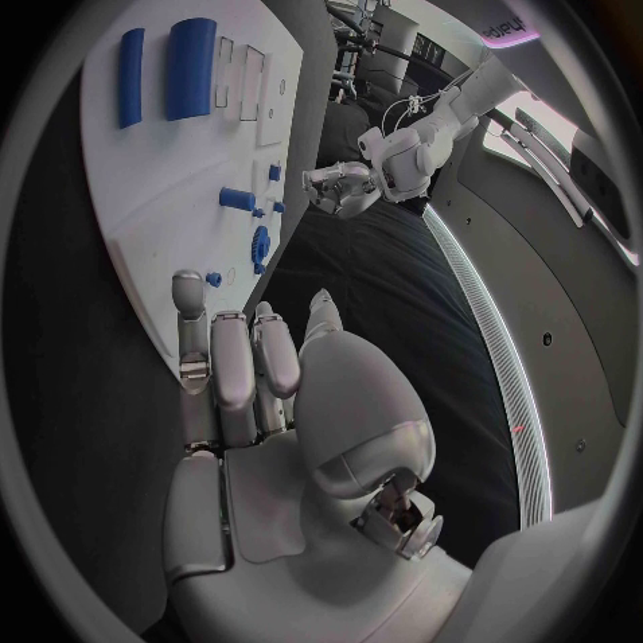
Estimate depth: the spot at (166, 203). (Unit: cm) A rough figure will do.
9 cm
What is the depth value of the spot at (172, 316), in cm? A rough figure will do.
13 cm
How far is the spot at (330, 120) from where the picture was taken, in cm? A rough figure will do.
98 cm
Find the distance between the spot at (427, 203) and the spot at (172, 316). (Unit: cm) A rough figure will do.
360 cm
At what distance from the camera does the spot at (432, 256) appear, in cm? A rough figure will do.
184 cm
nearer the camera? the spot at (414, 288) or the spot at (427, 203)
the spot at (414, 288)
